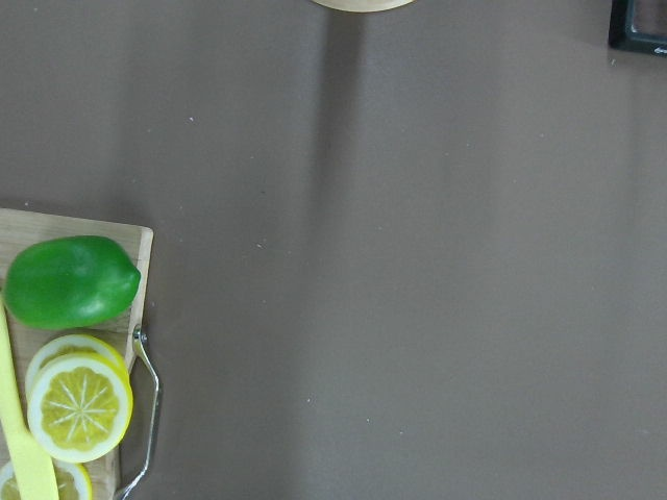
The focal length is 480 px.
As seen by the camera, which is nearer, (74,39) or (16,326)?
(16,326)

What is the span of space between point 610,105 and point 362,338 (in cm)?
21.9

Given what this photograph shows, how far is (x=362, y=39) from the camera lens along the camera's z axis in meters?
0.310

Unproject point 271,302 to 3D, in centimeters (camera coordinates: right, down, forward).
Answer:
(-4.0, 3.4, 30.6)

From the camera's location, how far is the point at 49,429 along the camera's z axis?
27.0 centimetres

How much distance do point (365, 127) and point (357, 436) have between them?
19.7 centimetres

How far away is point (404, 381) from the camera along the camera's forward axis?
12.02 inches

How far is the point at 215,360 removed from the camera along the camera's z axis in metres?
0.305

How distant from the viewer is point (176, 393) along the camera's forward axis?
0.304 metres

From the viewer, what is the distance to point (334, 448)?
0.998 ft

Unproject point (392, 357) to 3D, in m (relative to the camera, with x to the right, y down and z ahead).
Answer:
(0.036, 0.069, 0.306)

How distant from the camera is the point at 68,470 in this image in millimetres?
280

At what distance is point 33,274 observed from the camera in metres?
0.244

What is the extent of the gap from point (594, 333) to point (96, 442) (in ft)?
1.005

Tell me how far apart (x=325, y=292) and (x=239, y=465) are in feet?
0.399

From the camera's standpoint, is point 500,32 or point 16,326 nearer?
point 16,326

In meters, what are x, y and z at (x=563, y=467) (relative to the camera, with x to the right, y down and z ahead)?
(0.145, 0.139, 0.305)

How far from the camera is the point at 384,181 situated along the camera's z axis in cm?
30.8

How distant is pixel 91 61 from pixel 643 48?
13.89 inches

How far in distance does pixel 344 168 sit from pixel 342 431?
0.549 feet
